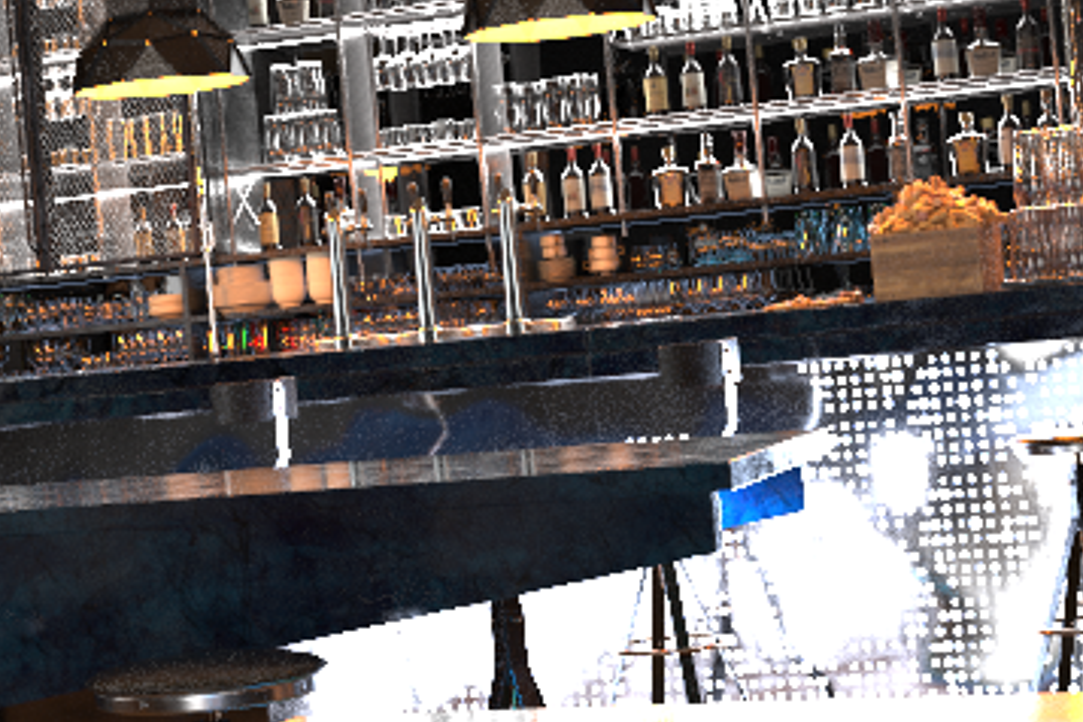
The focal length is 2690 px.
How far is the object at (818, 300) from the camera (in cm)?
753.1
